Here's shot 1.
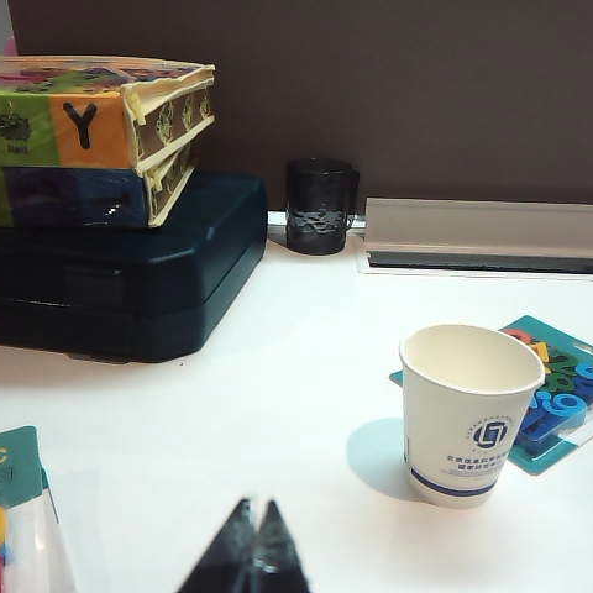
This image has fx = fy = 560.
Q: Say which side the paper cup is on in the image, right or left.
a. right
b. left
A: a. right
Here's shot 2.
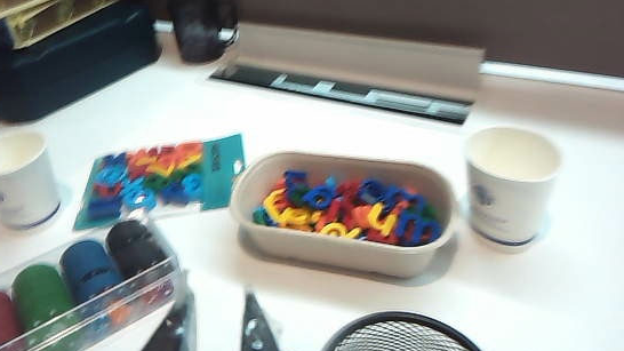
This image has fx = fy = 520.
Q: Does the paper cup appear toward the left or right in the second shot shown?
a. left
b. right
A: b. right
